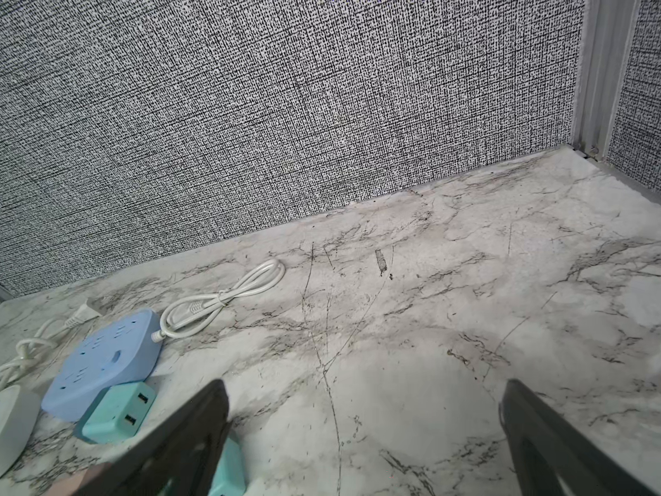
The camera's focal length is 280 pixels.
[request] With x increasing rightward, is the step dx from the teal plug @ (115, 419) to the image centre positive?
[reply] Yes.
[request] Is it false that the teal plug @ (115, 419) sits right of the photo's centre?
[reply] Yes.
